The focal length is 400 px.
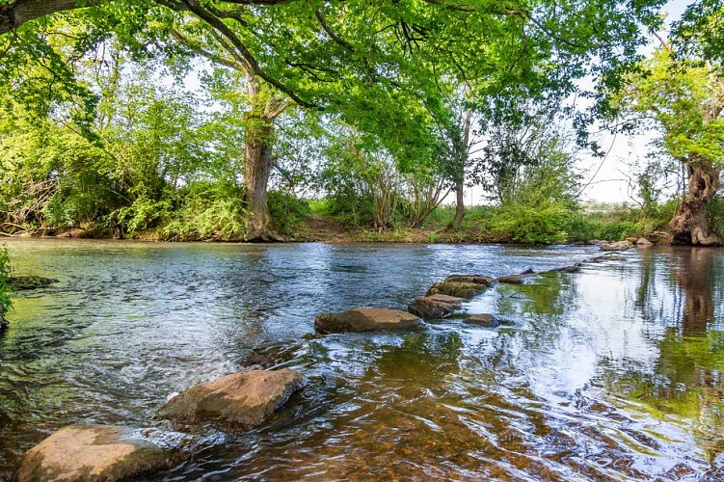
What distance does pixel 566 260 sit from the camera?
13.4 meters

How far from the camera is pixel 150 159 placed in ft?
68.6

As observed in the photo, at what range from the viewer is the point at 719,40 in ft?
25.3

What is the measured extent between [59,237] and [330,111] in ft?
61.4

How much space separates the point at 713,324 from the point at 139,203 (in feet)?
73.4

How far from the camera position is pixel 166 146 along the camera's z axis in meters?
20.6

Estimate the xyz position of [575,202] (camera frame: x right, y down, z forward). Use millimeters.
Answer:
(12319, -2202, 23406)

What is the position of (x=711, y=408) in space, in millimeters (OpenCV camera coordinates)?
(2197, 1050, 2541)

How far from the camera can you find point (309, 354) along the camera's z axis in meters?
3.78

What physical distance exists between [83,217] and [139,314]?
20108mm

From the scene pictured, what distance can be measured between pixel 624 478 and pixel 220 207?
20.1 metres

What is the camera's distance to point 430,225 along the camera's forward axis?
26.9 meters

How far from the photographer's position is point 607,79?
822 centimetres

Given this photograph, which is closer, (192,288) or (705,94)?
(192,288)

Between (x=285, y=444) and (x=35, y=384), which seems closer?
(x=285, y=444)

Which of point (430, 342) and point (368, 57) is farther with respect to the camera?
point (368, 57)

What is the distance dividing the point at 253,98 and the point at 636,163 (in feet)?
78.9

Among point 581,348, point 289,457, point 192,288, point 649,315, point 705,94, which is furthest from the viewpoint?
point 705,94

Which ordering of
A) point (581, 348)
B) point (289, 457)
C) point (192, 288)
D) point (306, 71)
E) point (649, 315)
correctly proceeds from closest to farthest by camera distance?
point (289, 457), point (581, 348), point (649, 315), point (192, 288), point (306, 71)

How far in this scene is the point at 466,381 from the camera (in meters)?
3.05

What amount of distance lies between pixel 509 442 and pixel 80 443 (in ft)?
7.25

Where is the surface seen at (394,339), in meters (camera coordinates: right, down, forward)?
(0.34, 1.02, 4.19)

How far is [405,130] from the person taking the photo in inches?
353
